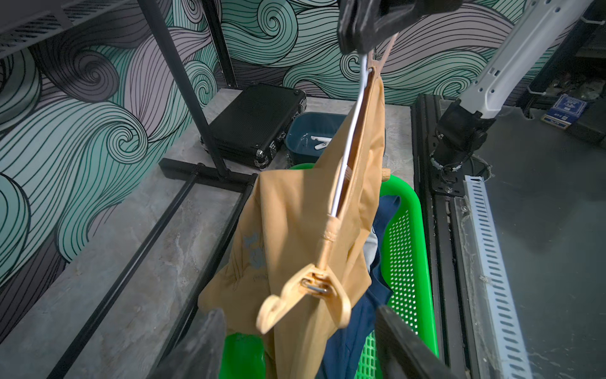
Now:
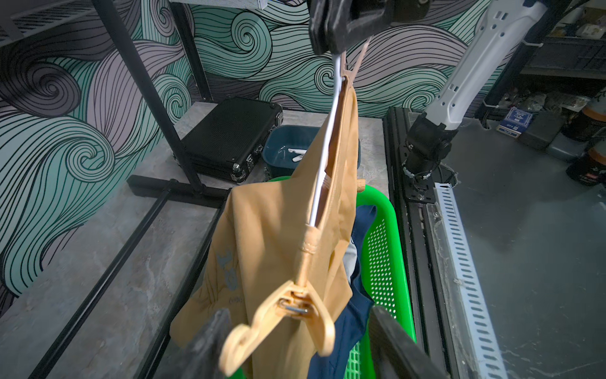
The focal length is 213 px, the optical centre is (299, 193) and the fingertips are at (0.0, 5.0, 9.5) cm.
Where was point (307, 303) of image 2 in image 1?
[326, 284]
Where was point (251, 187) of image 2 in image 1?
[276, 173]
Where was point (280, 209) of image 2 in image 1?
[302, 197]
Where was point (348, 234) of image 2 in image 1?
[370, 224]
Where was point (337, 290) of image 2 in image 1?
[356, 278]
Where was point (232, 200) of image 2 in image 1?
[259, 184]
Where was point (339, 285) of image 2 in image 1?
[358, 273]
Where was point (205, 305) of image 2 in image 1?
[231, 281]
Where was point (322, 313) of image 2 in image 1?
[340, 293]
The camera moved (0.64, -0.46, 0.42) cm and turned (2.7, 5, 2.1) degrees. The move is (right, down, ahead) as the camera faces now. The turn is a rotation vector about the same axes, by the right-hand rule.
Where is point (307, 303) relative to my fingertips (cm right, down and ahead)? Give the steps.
Match in image 1: (326, 284)
Lens distortion: small
With the camera's turn undone = (326, 284) rotated by (-2.7, -5, -2.1) degrees = (311, 295)
Parallax in y = 295 - 303 = -8 px, too small to triangulate
Depth by eye ≈ 10.4 cm
Right of the camera ≈ 0.4 cm
Down from the camera ≈ 5.0 cm
From the fingertips = (right, down, depth) - fingertips = (0.4, 5.0, 10.4) - (0.0, 5.0, 9.5) = (0.4, 0.0, 0.9) cm
Would closing now pinch that exact spot? maybe
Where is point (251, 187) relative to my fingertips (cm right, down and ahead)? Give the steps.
Match in image 1: (276, 173)
Lens distortion: small
With the camera's turn undone = (276, 173) rotated by (-2.7, -5, -2.1) degrees = (257, 184)
Parallax in x = 257 - 251 = 6 px, too small to triangulate
Depth by eye ≈ 26.0 cm
Right of the camera = (x - centre x) × depth / focal length = (251 - 299) × 26.0 / 213 = -5.9 cm
Down from the camera = (y - centre y) × depth / focal length = (187 - 193) × 26.0 / 213 = -0.7 cm
From the fingertips = (right, down, depth) - fingertips = (-5.9, -0.7, 26.0) - (0.0, 5.0, 9.5) = (-5.9, -5.7, 16.5) cm
Would closing now pinch that exact spot? no
